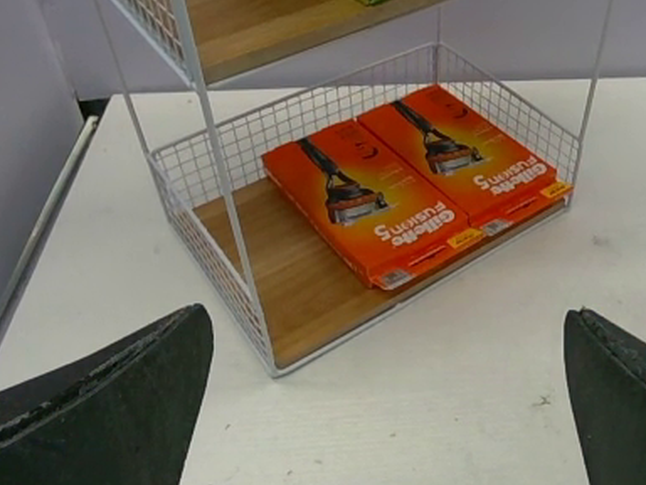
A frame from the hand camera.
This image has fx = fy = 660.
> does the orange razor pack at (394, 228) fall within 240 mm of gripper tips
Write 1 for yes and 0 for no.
0
